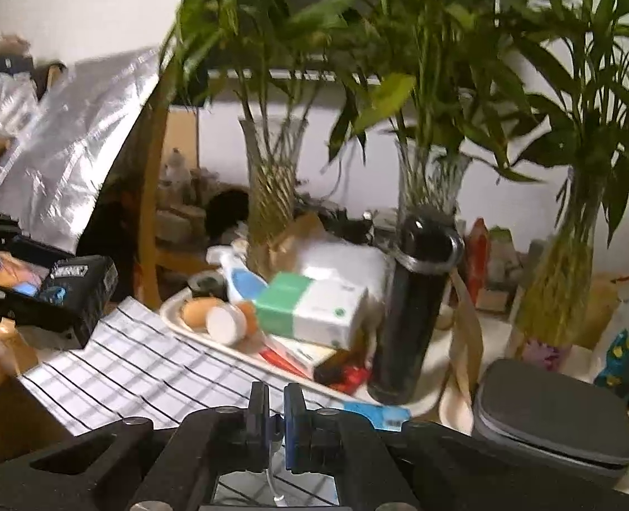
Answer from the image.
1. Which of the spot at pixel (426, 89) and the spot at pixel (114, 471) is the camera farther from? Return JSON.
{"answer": "spot at pixel (426, 89)"}
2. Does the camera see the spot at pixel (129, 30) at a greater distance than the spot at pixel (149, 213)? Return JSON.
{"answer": true}
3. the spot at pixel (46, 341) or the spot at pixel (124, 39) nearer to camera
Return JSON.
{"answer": "spot at pixel (46, 341)"}
